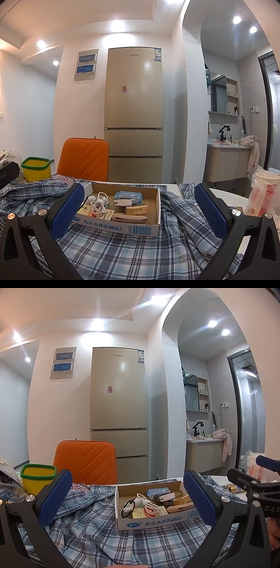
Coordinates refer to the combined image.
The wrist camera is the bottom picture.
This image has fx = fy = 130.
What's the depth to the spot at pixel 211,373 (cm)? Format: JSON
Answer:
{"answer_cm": 206.1}
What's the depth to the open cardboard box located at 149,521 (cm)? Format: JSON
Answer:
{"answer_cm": 24.3}
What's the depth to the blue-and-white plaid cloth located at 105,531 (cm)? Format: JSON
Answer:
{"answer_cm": 22.6}
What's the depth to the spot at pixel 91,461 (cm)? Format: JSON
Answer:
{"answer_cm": 59.2}
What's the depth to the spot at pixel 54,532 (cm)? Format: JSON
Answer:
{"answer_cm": 16.8}
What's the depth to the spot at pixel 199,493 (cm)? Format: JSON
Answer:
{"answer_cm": 8.3}
